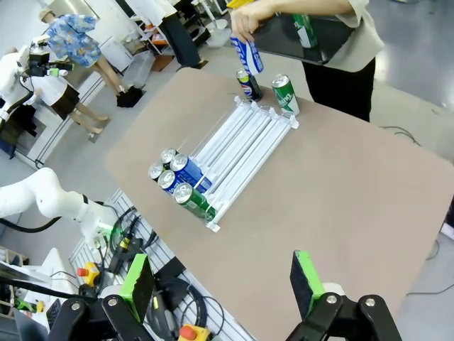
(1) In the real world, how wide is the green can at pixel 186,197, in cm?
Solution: About 4.7 centimeters.
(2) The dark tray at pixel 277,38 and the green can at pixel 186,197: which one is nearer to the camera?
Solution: I'd say the green can.
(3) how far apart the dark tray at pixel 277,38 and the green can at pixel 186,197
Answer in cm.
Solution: Around 59.3 centimeters, point to point.
